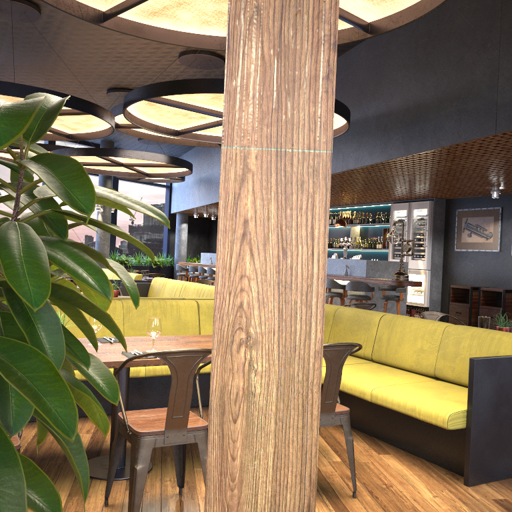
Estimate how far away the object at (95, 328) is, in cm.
379.1
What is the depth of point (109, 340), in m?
3.946
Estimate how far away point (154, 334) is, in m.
3.581
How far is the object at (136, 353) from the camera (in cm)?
346.6
